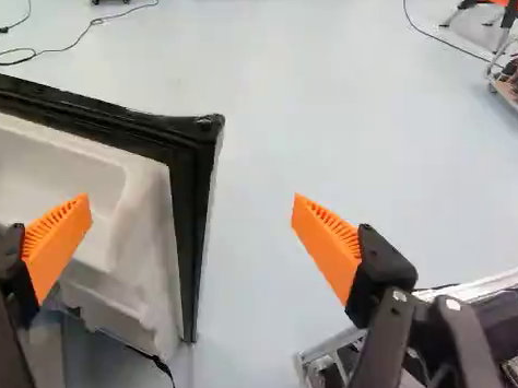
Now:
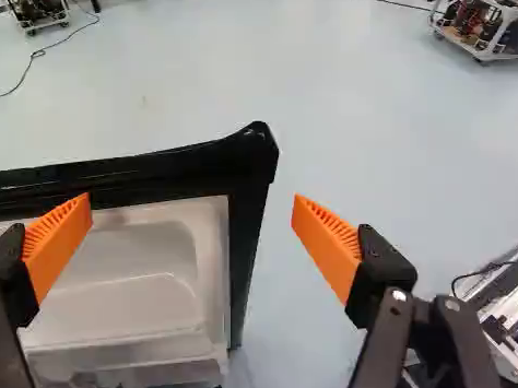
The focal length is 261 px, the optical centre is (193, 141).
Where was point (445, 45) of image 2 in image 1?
[497, 100]
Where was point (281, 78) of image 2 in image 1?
[315, 93]
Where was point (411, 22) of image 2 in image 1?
[468, 70]
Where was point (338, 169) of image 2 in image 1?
[343, 189]
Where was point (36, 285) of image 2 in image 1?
on the gripper
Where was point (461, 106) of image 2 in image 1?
[492, 163]
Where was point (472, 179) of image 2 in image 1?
[479, 234]
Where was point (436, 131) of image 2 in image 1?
[457, 180]
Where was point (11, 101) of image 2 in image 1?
[63, 57]
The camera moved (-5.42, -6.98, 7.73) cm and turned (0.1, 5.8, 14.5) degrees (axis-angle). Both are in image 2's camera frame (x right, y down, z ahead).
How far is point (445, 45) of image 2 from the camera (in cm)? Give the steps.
Match in image 1: (497, 100)
Lens distortion: too large to triangulate
Depth: about 177.5 cm
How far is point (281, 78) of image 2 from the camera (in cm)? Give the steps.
Match in image 1: (315, 93)
Lens distortion: small
Without the rotation = (315, 93) rotated by (-0.1, -5.8, -14.5) degrees = (269, 71)
Disparity in x = 269 - 281 = -12 px
Pixels from centre = 269 - 193 = 76 px
Depth = (focal length * move right - pixels from centre * move ahead) / disparity = (261 * (-5.42) - 76 * 7.73) / (-12) = (-1414.62 - 587.48) / (-12) = -2002.1 / (-12) = 166.8 cm
